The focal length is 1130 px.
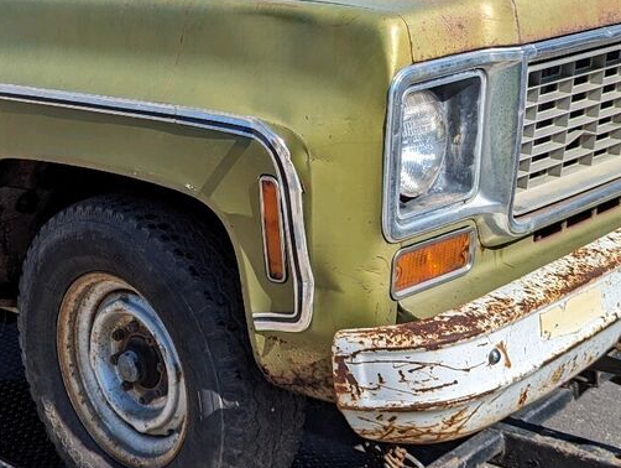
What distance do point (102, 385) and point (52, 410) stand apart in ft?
0.63

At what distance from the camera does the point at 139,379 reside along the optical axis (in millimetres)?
2625

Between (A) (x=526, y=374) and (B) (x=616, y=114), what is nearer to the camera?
(A) (x=526, y=374)

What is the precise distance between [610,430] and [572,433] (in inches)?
6.2

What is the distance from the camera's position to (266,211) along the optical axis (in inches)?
86.3

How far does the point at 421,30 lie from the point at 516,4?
11.5 inches

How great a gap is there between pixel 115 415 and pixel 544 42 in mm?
1321

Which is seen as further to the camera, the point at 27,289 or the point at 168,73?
the point at 27,289

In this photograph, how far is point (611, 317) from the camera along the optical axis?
2.50 meters

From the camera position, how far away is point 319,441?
10.8 feet

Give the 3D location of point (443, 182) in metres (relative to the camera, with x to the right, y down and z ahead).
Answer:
(0.27, -0.10, 2.32)

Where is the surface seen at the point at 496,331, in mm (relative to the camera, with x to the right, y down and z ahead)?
(347, 183, 2180)

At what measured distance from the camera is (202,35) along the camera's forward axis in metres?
2.31

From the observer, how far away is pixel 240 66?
2248mm

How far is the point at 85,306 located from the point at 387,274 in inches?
34.1

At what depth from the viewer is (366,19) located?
2099 mm

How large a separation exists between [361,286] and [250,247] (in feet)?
0.79

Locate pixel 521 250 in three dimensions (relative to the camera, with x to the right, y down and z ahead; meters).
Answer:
(0.45, 0.04, 2.49)

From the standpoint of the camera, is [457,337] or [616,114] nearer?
[457,337]

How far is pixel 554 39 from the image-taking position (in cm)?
242

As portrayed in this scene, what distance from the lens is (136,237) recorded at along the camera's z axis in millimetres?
2428
